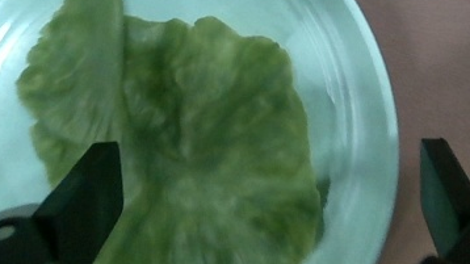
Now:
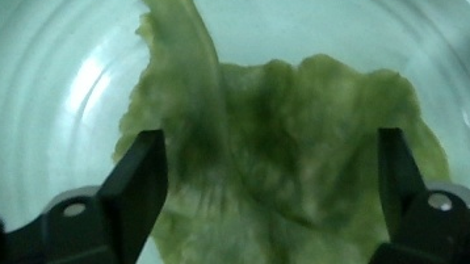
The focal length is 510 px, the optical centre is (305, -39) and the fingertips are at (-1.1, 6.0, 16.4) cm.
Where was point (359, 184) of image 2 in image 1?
[231, 135]
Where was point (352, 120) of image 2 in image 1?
[230, 76]
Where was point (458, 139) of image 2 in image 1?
[321, 106]
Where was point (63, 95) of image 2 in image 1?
out of view
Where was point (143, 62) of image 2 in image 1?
[57, 3]
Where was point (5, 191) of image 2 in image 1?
out of view
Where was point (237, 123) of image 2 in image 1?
[133, 69]
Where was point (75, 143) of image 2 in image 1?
out of view
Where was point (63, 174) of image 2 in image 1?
out of view
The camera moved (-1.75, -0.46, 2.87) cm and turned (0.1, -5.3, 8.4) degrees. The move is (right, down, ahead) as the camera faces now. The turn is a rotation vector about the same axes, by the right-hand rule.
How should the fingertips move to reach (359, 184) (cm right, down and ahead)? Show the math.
In image 1: (231, 135)
Lens distortion: small
With the camera's turn undone = (231, 135) rotated by (-0.1, 5.3, -8.4) degrees = (304, 140)
Shift in x = 304 - 359 = -55 px
Pixels from centre = 304 - 305 = -1 px
Depth = (focal length · move right - pixels from centre · move ahead) / shift = (510 · (-1.75) - (-1) · 2.87) / (-55) = (-892.5 - (-2.87)) / (-55) = -889.63 / (-55) = 16.2 cm
Right of the camera = (x - centre x) · depth / focal length = (359 - 305) · 16.2 / 510 = 1.7 cm
Down from the camera = (y - centre y) · depth / focal length = (184 - (-39)) · 16.2 / 510 = 7.1 cm
Offset = (right, down, depth) - fingertips = (1.7, 7.1, 16.2) - (-1.1, 6.0, 16.4) = (2.8, 1.1, -0.2) cm
If I closed now, would that point be between the fingertips? maybe
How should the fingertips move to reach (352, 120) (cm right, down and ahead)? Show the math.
In image 1: (230, 76)
Lens distortion: small
With the camera's turn undone = (230, 76) rotated by (-0.1, 5.3, -8.4) degrees = (295, 82)
Shift in x = 295 - 352 = -57 px
Pixels from centre = 295 - 305 = -10 px
Depth = (focal length · move right - pixels from centre · move ahead) / shift = (510 · (-1.75) - (-10) · 2.87) / (-57) = (-892.5 - (-28.7)) / (-57) = -863.8 / (-57) = 15.2 cm
Right of the camera = (x - centre x) · depth / focal length = (352 - 305) · 15.2 / 510 = 1.4 cm
Down from the camera = (y - centre y) · depth / focal length = (120 - (-39)) · 15.2 / 510 = 4.7 cm
Offset = (right, down, depth) - fingertips = (1.4, 4.7, 15.2) - (-1.1, 6.0, 16.4) = (2.5, -1.3, -1.2) cm
If I closed now, would that point be between the fingertips? maybe
